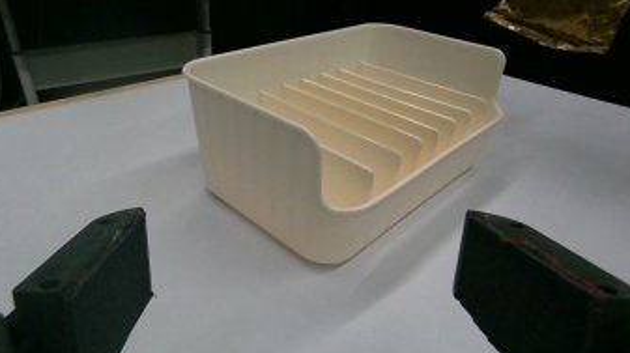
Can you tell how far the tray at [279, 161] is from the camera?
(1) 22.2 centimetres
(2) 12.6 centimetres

1

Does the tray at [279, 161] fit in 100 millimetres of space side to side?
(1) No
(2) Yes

1

